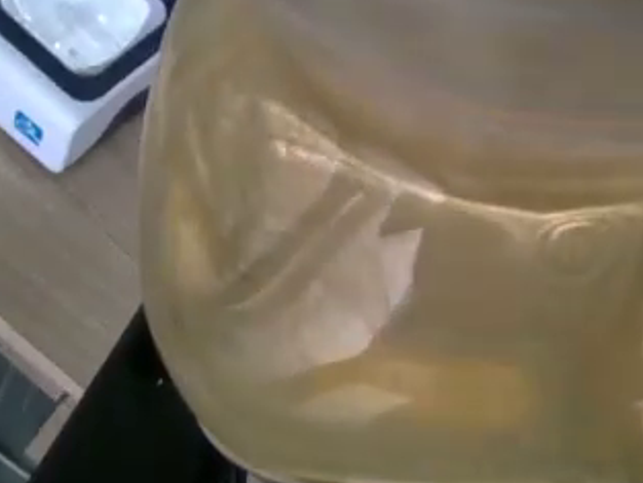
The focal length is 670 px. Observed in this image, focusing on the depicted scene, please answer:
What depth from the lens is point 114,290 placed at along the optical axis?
0.382 meters

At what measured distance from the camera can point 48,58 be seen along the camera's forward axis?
345 mm

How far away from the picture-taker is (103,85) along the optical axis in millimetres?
351

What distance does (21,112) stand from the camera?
356 mm

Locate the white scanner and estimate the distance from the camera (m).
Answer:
(52, 31), 0.350 m

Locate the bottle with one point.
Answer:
(518, 227)

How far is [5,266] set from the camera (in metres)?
0.364

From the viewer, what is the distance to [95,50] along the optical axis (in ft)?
1.165

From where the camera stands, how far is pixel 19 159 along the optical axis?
383 millimetres

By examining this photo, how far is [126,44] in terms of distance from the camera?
0.362 metres

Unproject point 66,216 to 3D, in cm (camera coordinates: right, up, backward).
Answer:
(-14.0, 1.5, -38.4)
